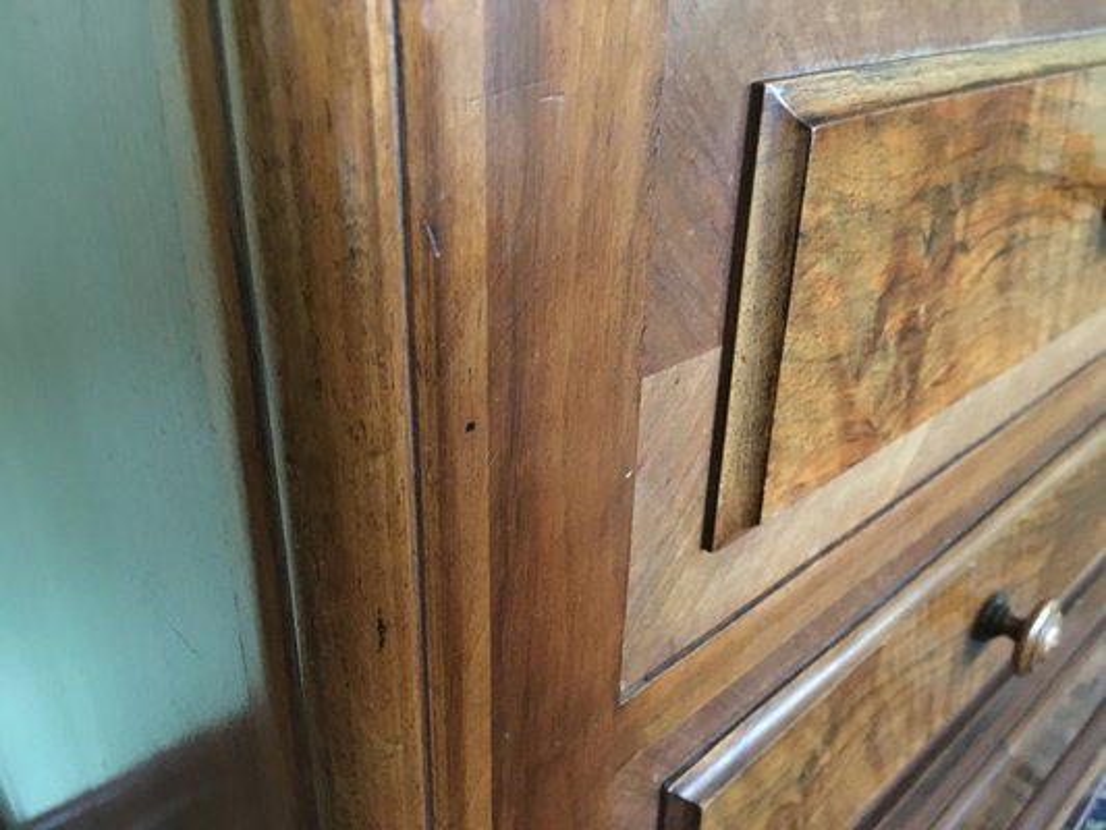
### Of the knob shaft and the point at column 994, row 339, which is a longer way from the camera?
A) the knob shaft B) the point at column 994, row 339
A) the knob shaft

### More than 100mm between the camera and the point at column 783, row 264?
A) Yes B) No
A) Yes

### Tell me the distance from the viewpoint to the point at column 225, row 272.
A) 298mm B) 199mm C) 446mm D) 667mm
A) 298mm

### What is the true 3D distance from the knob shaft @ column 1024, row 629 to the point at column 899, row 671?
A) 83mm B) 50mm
B) 50mm

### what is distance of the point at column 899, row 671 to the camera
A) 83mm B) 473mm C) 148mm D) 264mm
B) 473mm

